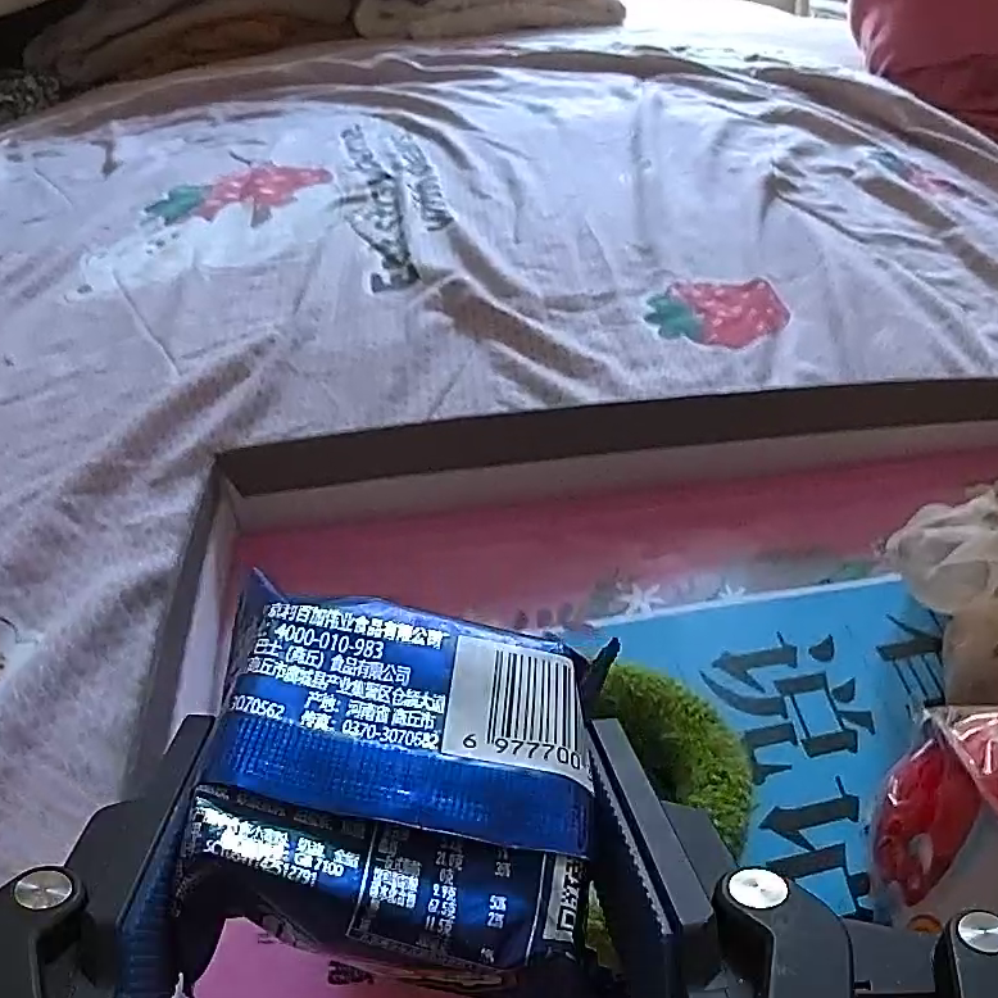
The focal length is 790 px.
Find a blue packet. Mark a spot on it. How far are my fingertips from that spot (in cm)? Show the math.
Where the fingertips would meet: pixel (408, 737), depth ~ 13.1 cm
Blue packet: pixel (354, 707), depth ~ 10.1 cm
Ahead = object depth - fingertip depth = 10.1 - 13.1 = -3.0 cm
Right of the fingertips ~ -0.7 cm
Down from the fingertips ~ -1.2 cm
Distance = sqrt(ahead**2 + right**2 + down**2) = sqrt((-3.0)**2 + (-0.7)**2 + (-1.2)**2) = 3.3 cm
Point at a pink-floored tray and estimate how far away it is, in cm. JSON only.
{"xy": [518, 539], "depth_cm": 22.5}
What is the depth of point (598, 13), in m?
0.913
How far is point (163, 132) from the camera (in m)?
0.577
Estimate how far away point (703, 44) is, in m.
0.785
